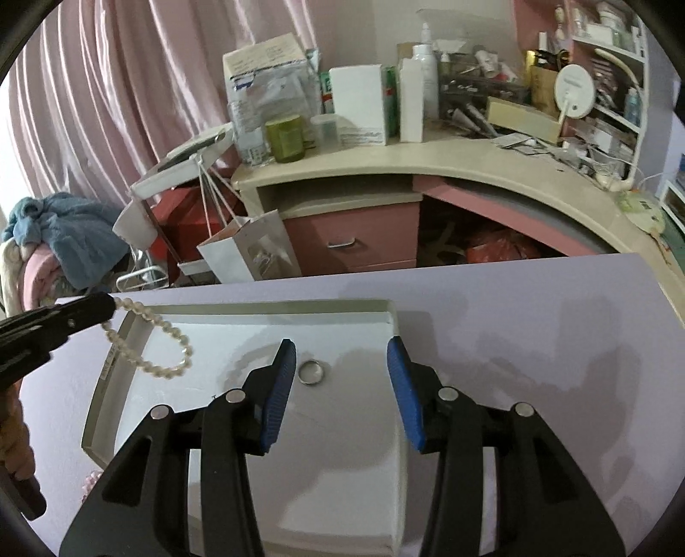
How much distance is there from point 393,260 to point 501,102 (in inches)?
21.46

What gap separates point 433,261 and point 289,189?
512 millimetres

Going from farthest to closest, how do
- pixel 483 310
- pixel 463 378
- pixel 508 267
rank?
pixel 508 267, pixel 483 310, pixel 463 378

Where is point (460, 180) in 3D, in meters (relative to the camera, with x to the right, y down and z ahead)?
(0.240, -0.199, 0.473)

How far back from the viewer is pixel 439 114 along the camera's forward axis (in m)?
0.60

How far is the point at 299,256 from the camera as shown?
640 millimetres

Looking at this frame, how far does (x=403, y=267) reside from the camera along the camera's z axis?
2.299 ft

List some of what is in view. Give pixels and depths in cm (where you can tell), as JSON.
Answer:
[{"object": "tray", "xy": [107, 377]}, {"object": "ring", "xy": [311, 371]}, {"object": "cluttered desk", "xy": [428, 159], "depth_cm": 46.4}]

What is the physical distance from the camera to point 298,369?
19.7 centimetres

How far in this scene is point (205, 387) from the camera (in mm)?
192

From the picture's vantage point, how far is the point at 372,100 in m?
0.45

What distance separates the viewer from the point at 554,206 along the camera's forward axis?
345 mm

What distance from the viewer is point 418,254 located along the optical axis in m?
0.82

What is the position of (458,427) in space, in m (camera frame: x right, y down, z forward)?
(0.034, 0.043, 0.062)

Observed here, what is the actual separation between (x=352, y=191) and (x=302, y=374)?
45.9 cm

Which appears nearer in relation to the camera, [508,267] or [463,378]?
[463,378]

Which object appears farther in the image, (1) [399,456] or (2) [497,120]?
(2) [497,120]

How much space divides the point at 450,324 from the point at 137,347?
32.7 cm
